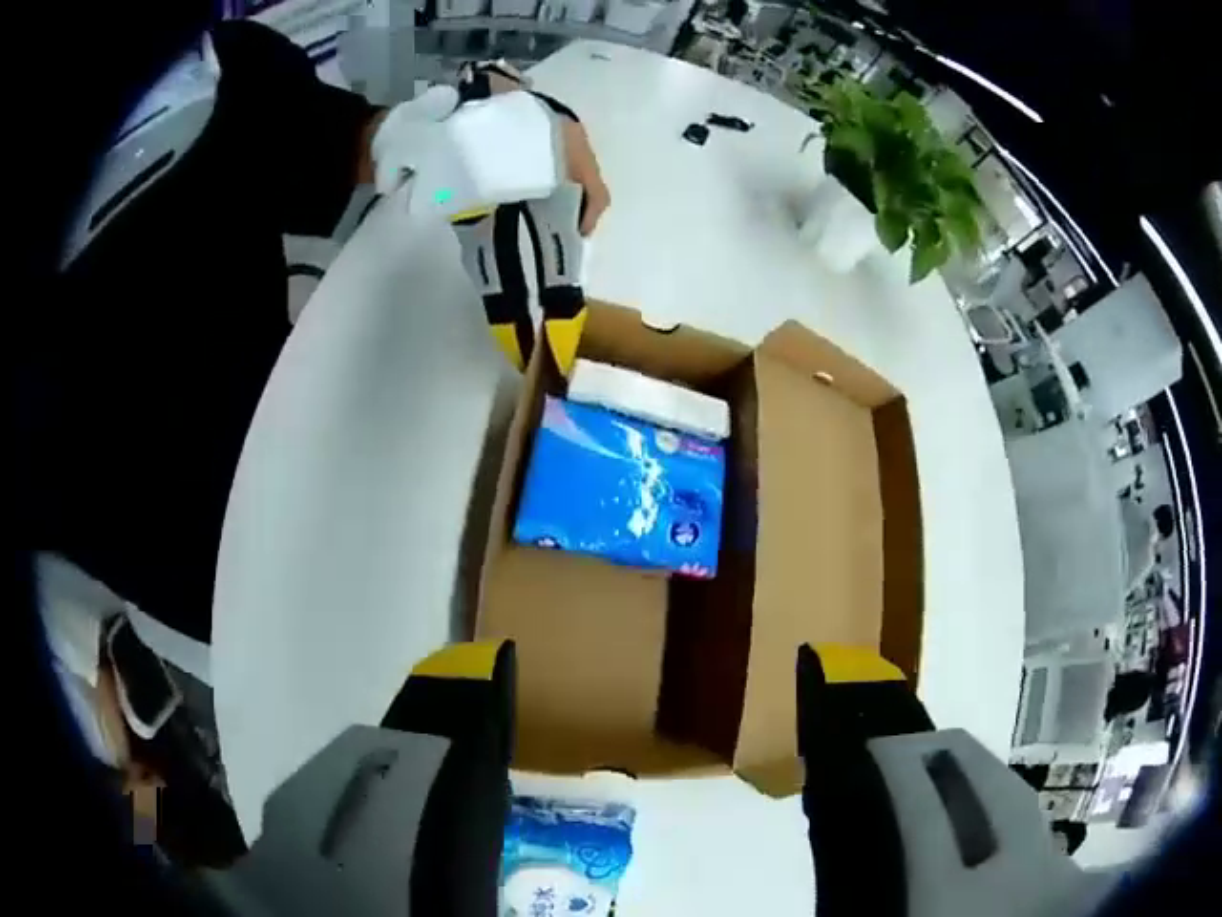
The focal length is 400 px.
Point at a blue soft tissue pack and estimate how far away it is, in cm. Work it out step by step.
Location: (621, 488)
Edges: (528, 468), (721, 508)
Size in the image = sqrt((721 - 528)**2 + (508 - 468)**2) = 197 px
True size ~ 13.2 cm
Depth = focal length * true size / size in the image = 400 * 13.2 / 197 = 26.8 cm
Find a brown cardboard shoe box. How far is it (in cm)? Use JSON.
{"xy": [652, 673], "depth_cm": 28.3}
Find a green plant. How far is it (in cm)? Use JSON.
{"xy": [923, 211], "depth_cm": 37.6}
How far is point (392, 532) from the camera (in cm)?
25.8
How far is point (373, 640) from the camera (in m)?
0.227
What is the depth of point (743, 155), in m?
0.640
